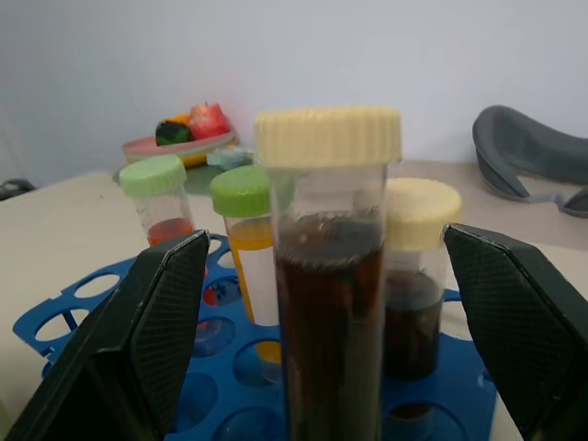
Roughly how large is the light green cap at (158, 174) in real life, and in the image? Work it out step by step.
True size ≈ 3.4 cm
Edge pixels: (121, 186), (184, 167)
Apparent size = sqrt((184 - 121)^2 + (186 - 167)^2) = 66 px
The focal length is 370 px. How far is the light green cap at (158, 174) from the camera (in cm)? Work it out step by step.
Depth = focal length * true size / apparent size = 370 * 3.4 / 66 = 19.1 cm
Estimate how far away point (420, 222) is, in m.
0.113
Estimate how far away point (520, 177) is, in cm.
43.0
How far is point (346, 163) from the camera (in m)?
0.068
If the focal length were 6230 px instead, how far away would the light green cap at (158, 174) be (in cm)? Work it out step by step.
Depth = focal length * true size / apparent size = 6230 * 3.4 / 66 = 320.9 cm
